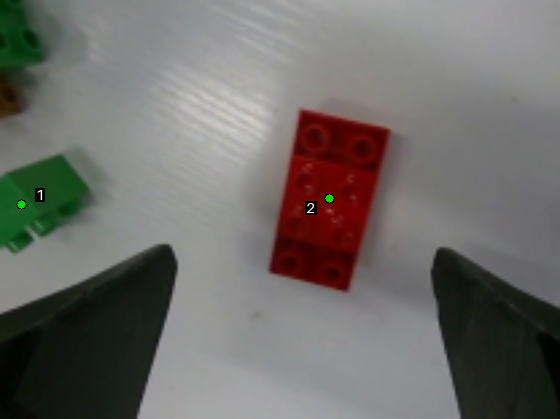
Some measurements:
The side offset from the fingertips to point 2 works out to 0.3 in to the right.
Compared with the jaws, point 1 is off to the left.
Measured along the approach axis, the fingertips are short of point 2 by 1.1 in.
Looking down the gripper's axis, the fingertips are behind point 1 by 1.1 in.
